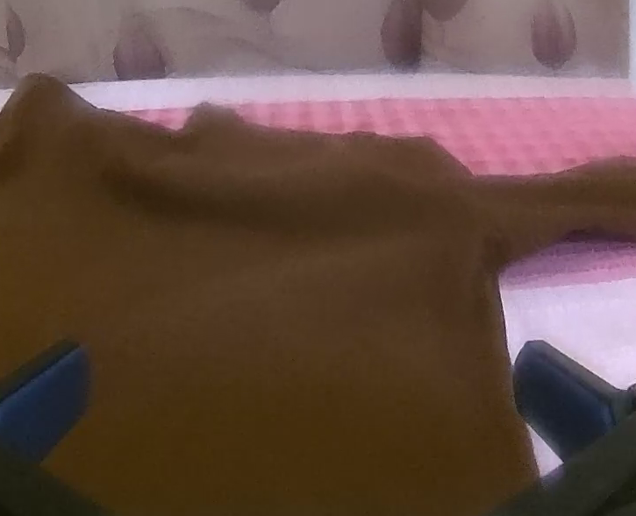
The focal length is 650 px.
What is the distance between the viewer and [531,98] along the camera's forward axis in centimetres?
60.0

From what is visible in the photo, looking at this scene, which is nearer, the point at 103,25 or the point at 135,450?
the point at 135,450

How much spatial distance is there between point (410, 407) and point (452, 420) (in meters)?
0.020

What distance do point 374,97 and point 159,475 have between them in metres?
0.433

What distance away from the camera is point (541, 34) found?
25.27 inches

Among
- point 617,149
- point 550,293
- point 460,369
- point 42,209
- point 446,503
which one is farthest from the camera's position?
point 617,149

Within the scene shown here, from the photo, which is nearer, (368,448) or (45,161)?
(368,448)

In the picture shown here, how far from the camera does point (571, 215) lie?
371 mm

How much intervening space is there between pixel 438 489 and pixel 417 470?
0.013m

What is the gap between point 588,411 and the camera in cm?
9.9

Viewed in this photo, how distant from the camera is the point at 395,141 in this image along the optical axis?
46.8 cm

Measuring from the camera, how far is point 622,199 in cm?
39.8

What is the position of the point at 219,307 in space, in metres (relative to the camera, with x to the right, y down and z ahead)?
(-0.052, 0.026, 0.341)

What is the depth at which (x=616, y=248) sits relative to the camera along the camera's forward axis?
384 millimetres

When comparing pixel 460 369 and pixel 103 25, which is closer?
pixel 460 369

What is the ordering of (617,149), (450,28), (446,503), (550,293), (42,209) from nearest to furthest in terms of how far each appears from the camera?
(446,503)
(550,293)
(42,209)
(617,149)
(450,28)

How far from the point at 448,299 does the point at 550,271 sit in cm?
7.5

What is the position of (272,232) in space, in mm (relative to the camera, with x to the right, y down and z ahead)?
(-28, -15, 396)

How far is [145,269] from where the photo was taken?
1.215 feet

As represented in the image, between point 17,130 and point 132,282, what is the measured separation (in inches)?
7.94

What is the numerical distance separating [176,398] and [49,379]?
0.622 ft

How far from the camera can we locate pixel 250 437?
10.92 inches

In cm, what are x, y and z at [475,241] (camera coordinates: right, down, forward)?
(8.8, -0.8, 35.7)
